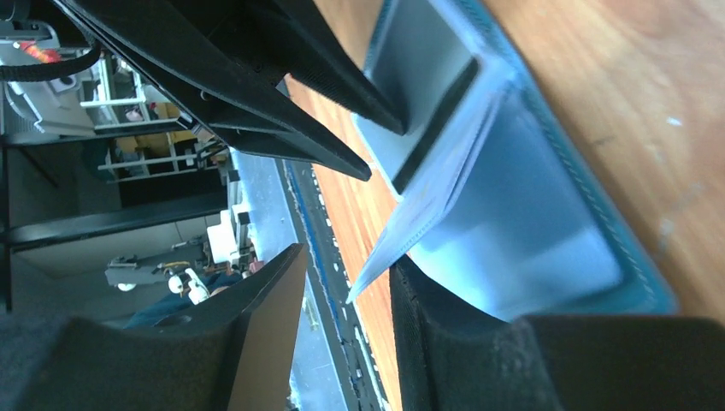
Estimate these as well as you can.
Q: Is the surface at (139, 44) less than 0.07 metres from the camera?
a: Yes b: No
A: b: No
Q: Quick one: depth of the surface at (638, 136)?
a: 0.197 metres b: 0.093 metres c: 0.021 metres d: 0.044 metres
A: b: 0.093 metres
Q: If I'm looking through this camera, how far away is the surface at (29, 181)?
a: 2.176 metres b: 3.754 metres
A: b: 3.754 metres
